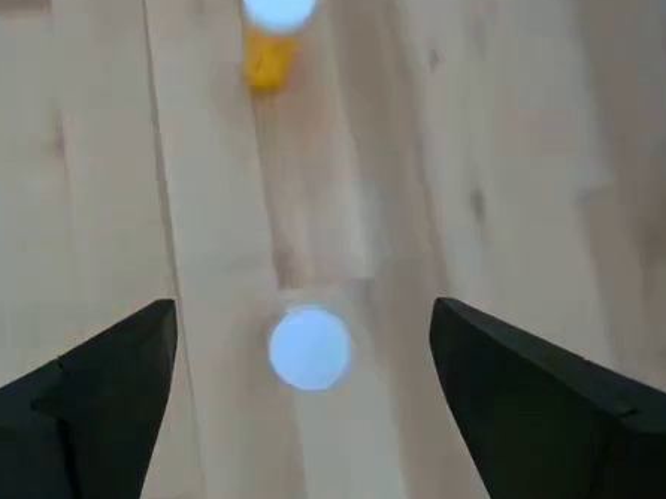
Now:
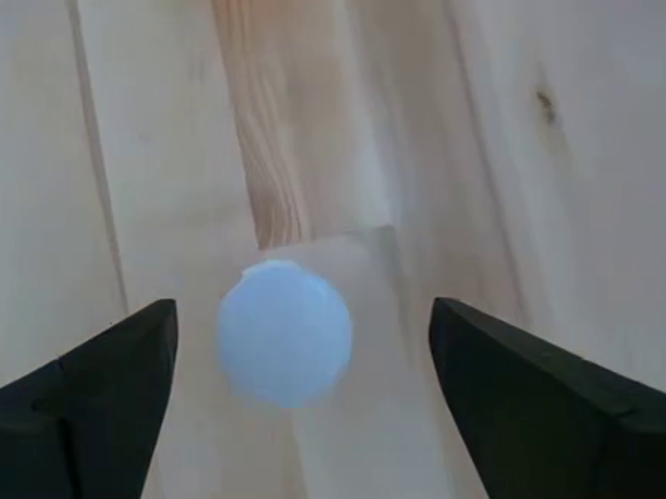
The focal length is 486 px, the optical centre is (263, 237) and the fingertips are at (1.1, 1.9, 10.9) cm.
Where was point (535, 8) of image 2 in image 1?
[475, 135]
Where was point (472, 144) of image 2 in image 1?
[427, 225]
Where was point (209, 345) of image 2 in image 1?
[238, 366]
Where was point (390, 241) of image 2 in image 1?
[368, 289]
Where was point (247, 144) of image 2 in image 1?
[272, 215]
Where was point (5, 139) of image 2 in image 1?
[101, 202]
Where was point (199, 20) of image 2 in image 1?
[245, 129]
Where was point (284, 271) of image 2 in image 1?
[296, 307]
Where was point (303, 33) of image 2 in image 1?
[315, 142]
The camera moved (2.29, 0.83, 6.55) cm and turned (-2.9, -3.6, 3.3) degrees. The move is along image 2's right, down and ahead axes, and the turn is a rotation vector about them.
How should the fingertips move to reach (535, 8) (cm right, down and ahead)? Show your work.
In image 1: (475, 135)
Lens distortion: small
Without the rotation = (475, 135) rotated by (2.9, 3.6, -3.3) degrees = (508, 92)
Disparity in y = 92 - 8 = 84 px
Pixels from centre = 92 - 237 = -145 px
Depth = (focal length * move down - pixels from centre * move ahead) / disparity = (486 * 0.83 - (-145) * 6.55) / 84 = (403.38 - (-949.75)) / 84 = 1353.13 / 84 = 16.1 cm
Right of the camera = (x - centre x) * depth / focal length = (535 - 263) * 16.1 / 486 = 9.0 cm
Down from the camera = (y - centre y) * depth / focal length = (8 - 237) * 16.1 / 486 = -7.6 cm
From the fingertips = (right, down, depth) - fingertips = (9.0, -7.6, 16.1) - (1.1, 1.9, 10.9) = (7.9, -9.5, 5.2) cm
Between the fingers? no
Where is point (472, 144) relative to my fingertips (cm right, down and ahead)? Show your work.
In image 1: (427, 225)
Lens distortion: small
Without the rotation = (427, 225) rotated by (2.9, 3.6, -3.3) degrees = (461, 189)
Disparity in y = 189 - 144 = 45 px
Pixels from centre = 189 - 237 = -48 px
Depth = (focal length * move down - pixels from centre * move ahead) / disparity = (486 * 0.83 - (-48) * 6.55) / 45 = (403.38 - (-314.4)) / 45 = 717.78 / 45 = 16.0 cm
Right of the camera = (x - centre x) * depth / focal length = (472 - 263) * 16.0 / 486 = 6.9 cm
Down from the camera = (y - centre y) * depth / focal length = (144 - 237) * 16.0 / 486 = -3.1 cm
From the fingertips = (right, down, depth) - fingertips = (6.9, -3.1, 16.0) - (1.1, 1.9, 10.9) = (5.8, -5.0, 5.1) cm
Between the fingers? no
